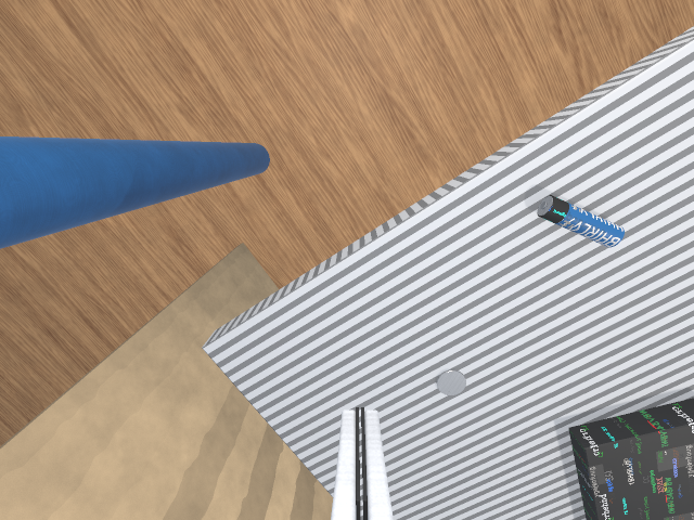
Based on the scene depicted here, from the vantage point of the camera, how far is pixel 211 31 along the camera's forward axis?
989 millimetres

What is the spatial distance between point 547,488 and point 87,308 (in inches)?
55.87

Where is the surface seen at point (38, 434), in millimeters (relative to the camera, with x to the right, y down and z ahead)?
(-343, 195, 405)

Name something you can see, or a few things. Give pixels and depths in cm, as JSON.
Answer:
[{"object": "battery", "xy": [580, 221], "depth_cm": 21.8}, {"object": "coin", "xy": [451, 382], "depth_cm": 26.8}, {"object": "box", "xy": [638, 464], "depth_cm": 26.2}]

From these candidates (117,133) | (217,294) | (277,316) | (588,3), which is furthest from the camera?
(117,133)

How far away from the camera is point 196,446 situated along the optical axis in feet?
1.905

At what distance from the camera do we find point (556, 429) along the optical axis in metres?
0.280

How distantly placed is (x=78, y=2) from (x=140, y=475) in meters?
1.180

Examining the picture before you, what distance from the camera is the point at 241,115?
1050mm

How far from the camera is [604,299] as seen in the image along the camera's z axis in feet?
0.812

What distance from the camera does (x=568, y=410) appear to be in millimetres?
275

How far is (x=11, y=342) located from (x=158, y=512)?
1258 millimetres

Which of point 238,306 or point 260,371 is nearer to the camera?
point 260,371

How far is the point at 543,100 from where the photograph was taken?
3.344ft

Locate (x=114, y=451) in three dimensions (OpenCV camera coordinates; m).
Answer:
(-0.298, 0.245, 0.467)

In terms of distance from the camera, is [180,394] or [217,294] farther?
[217,294]

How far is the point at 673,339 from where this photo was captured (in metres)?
0.255

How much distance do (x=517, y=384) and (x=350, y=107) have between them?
938 millimetres
